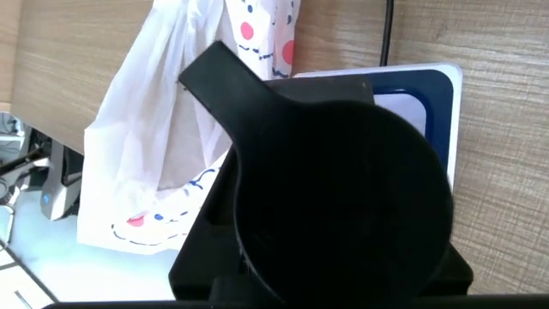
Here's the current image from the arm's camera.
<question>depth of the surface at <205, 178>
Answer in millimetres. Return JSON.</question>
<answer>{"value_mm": 170}</answer>
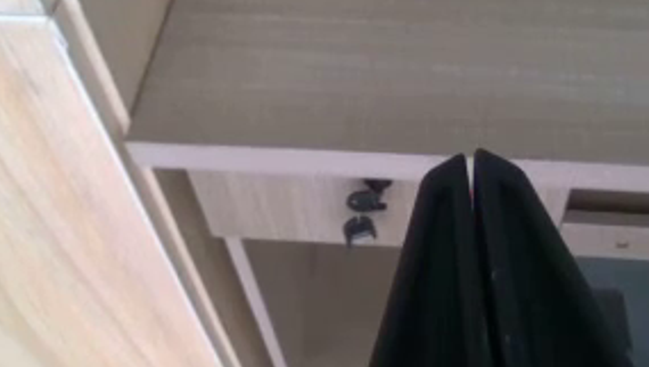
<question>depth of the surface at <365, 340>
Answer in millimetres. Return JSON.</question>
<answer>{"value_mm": 920}</answer>
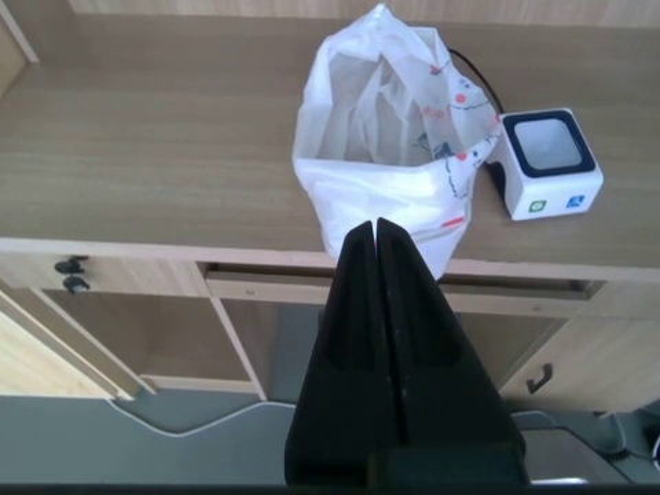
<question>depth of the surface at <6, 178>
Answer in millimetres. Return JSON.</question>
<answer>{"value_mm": 476}</answer>
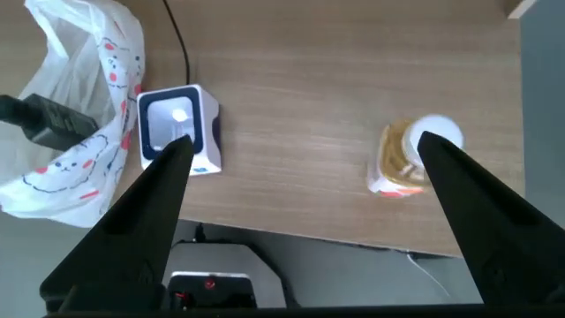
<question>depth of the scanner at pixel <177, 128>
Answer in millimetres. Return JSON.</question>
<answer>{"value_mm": 409}</answer>
